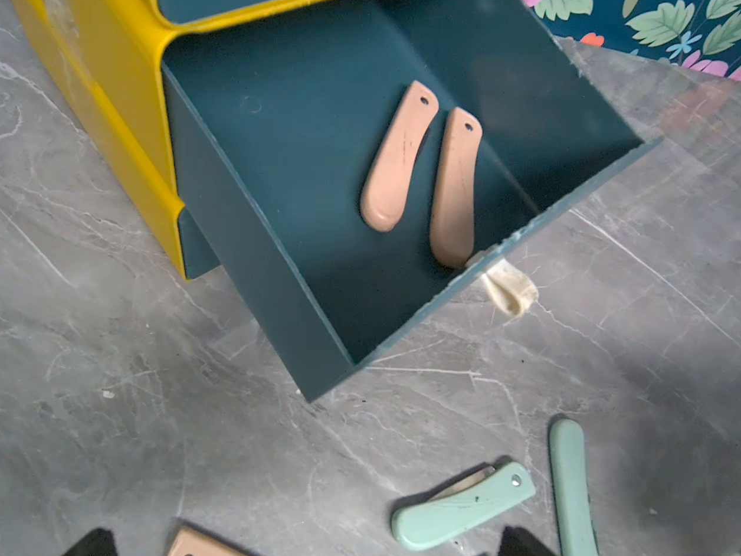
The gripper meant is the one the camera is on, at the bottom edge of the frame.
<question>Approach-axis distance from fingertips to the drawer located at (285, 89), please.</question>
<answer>The drawer located at (285, 89): 181 mm.</answer>
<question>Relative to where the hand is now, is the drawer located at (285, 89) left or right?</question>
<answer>From what I can see, left.</answer>
